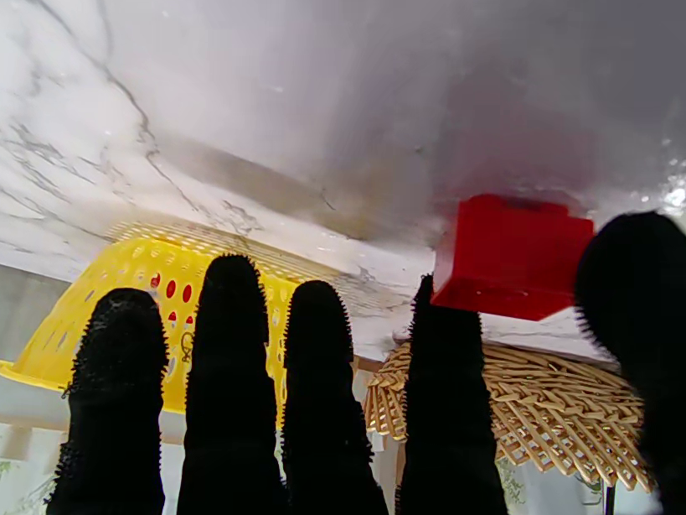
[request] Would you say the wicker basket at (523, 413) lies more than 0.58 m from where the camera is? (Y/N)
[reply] N
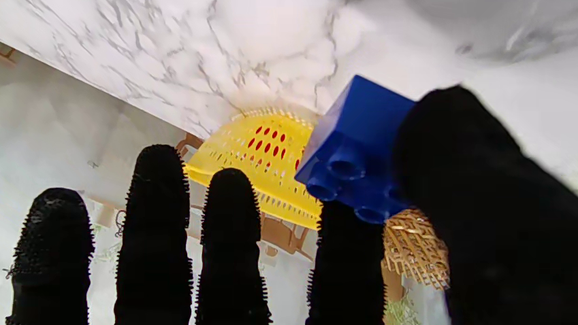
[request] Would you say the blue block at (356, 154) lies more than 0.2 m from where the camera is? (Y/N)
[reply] N
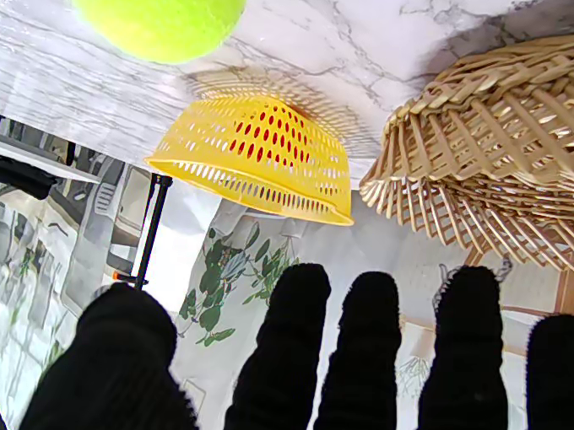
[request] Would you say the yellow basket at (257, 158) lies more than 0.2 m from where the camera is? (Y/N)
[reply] Y
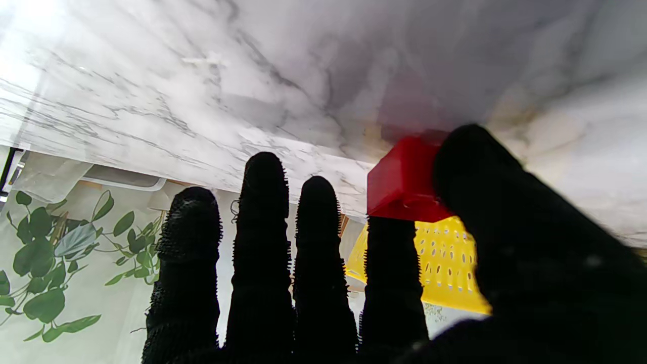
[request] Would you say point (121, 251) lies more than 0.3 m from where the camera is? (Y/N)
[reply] Y
